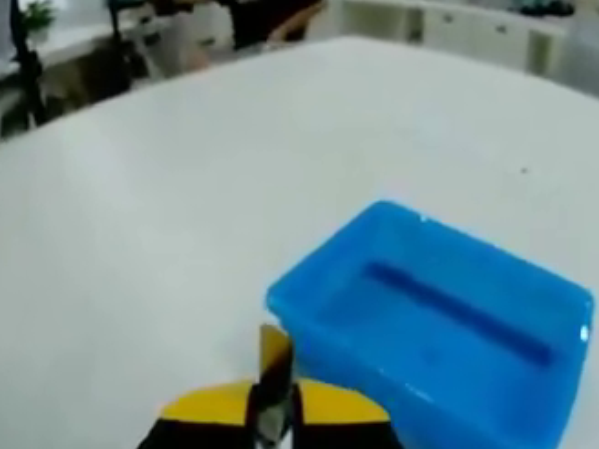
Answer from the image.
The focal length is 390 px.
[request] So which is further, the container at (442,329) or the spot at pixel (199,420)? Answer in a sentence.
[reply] The container at (442,329) sits farther back.
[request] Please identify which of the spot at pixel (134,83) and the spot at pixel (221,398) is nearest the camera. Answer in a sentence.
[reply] The spot at pixel (221,398) sits closer.
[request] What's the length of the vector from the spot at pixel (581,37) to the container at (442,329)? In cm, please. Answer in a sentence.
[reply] It's about 138.3cm.
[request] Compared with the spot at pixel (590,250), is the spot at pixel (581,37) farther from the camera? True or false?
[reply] True.
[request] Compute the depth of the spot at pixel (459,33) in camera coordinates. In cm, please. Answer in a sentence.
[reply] I'd say 218.0cm.
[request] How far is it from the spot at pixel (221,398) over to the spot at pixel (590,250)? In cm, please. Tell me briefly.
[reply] Straight line: 36.5cm.
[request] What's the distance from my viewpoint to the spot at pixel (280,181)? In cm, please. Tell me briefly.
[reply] Maybe 40.3cm.
